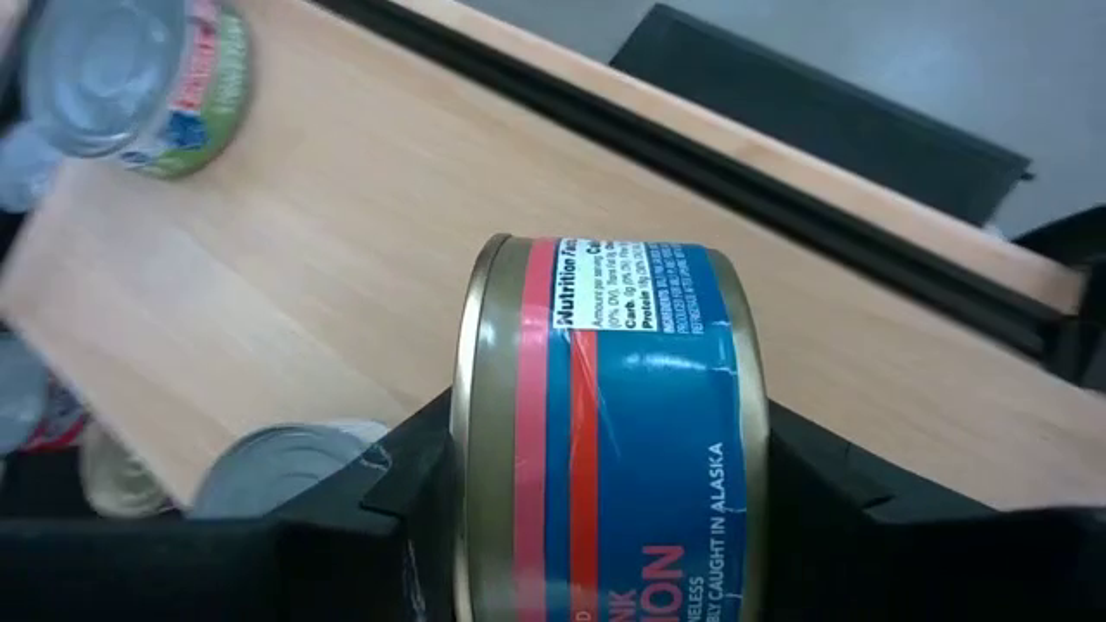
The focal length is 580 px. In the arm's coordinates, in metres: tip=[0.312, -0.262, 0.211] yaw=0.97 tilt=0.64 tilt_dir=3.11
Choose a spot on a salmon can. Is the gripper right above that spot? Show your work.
Salmon can: pixel (609, 422)
Spot straight below the gripper: (613, 408)
Gap right in the picture ≈ 0.009 m
Gap up in the picture ≈ -0.002 m
Picture right, in the arm's axes = (cos(yaw), sin(yaw)) = (cos(0.97), sin(0.97)) = (0.565, 0.825)
Picture up, in the arm's axes = (-sin(yaw), cos(yaw)) = (-0.825, 0.565)
Move = gap right × picture right + gap up × picture up = 0.009 × (0.565, 0.825) + (-0.002) × (-0.825, 0.565) = (0.007, 0.006) m
Goal = tip + move = (0.312, -0.262) + (0.007, 0.006) = (0.319, -0.256) m
Length of the move = √(0.007² + 0.006²) = 0.009 m
Lined up (within 0.02 m)? 0.009 < 0.02, so yes
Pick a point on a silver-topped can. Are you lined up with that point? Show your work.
Silver-topped can: pixel (135, 88)
Spot straight below the gripper: (613, 408)
Gap right in the picture ≈ -0.192 m
Gap up in the picture ≈ 0.118 m
Picture right, in the arm's axes = (cos(yaw), sin(yaw)) = (cos(0.97), sin(0.97)) = (0.565, 0.825)
Picture up, in the arm's axes = (-sin(yaw), cos(yaw)) = (-0.825, 0.565)
Move = gap right × picture right + gap up × picture up = -0.192 × (0.565, 0.825) + 0.118 × (-0.825, 0.565) = (-0.206, -0.092) m
Goal = tip + move = (0.312, -0.262) + (-0.206, -0.092) = (0.106, -0.354) m
Length of the move = √((-0.206)² + (-0.092)²) = 0.226 m
Lined up (within 0.02 m)? 0.226 ≥ 0.02, so no
